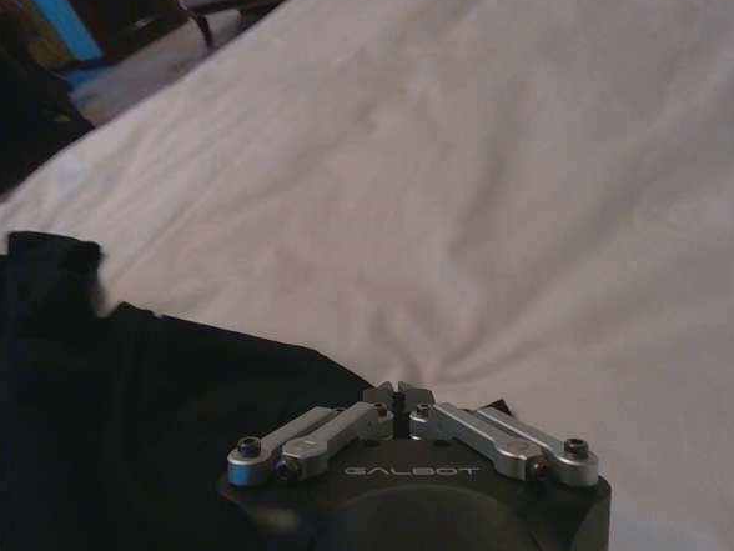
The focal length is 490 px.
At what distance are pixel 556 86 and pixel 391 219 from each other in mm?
167

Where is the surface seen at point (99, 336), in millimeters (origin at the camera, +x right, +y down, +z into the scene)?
(-171, 39, 312)

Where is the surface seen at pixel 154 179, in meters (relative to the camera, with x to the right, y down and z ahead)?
(-0.211, -0.095, 0.486)

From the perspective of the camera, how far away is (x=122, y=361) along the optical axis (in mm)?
279

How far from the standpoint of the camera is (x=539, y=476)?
0.124m

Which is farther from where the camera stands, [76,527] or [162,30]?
[162,30]

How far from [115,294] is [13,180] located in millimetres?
3096

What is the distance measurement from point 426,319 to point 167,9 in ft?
16.564

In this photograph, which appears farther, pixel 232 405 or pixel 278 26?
pixel 278 26

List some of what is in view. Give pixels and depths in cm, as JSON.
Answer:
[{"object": "black fabric", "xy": [140, 417], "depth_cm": 25.2}]

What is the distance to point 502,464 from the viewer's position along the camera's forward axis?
126 mm

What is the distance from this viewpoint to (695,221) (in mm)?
247

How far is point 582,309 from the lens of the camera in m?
0.237

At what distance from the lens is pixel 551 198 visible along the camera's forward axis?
11.51 inches

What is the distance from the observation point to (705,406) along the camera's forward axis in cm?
18.8

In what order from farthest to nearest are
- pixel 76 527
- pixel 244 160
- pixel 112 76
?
1. pixel 112 76
2. pixel 244 160
3. pixel 76 527

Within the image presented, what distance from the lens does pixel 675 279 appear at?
22.9 centimetres

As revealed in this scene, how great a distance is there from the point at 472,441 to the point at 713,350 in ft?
0.420
